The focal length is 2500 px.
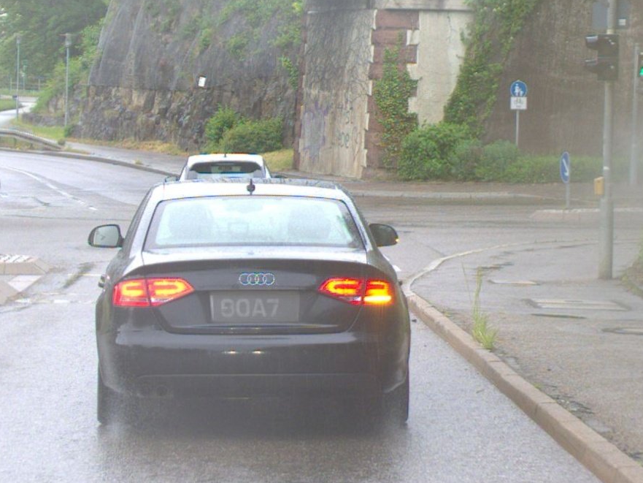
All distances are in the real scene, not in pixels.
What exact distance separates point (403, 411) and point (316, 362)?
1.74 feet

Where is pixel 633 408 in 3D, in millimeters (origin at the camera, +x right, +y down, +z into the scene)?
(1838, 980, 14785)

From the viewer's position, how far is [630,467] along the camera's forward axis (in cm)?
1192

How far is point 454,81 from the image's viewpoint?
64284mm

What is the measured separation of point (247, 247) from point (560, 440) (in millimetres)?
2211

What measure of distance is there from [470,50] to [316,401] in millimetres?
51833

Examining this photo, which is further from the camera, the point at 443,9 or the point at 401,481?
the point at 443,9

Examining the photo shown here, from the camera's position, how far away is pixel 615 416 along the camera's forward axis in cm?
1430

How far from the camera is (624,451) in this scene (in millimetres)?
12731

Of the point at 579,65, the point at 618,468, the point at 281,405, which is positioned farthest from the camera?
the point at 579,65

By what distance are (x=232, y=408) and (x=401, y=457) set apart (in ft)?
3.01

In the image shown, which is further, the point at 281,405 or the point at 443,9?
the point at 443,9

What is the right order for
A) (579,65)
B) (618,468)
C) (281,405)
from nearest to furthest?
(618,468) < (281,405) < (579,65)

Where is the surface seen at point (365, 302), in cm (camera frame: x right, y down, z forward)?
(23, 32, 1315)

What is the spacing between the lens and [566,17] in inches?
2487

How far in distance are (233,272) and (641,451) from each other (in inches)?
90.1

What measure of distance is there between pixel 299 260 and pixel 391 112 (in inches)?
2053

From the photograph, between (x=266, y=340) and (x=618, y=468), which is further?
(x=266, y=340)

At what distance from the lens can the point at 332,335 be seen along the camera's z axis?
514 inches

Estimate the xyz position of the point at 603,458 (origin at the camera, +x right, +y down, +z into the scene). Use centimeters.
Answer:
(141, 108, 1256)

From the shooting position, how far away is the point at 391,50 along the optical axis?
213ft

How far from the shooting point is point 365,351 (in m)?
13.0

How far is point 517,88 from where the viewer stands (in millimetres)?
63539
